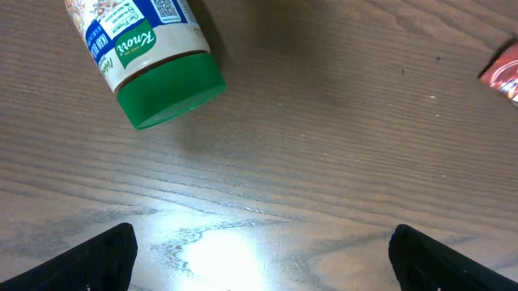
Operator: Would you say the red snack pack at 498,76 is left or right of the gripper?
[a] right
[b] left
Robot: [a] right
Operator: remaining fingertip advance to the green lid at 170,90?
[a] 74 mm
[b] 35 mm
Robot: [a] 74 mm
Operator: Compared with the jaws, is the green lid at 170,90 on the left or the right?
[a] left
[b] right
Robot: [a] left
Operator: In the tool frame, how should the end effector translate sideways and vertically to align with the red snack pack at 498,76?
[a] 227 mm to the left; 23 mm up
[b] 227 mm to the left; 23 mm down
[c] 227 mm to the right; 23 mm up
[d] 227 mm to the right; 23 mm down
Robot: [c] 227 mm to the right; 23 mm up
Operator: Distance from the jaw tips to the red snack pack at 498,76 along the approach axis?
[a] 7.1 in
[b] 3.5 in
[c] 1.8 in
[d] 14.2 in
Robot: [a] 7.1 in
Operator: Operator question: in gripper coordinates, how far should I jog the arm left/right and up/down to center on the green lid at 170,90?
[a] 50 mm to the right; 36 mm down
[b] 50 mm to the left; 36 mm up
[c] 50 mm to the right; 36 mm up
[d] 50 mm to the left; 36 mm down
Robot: [b] 50 mm to the left; 36 mm up
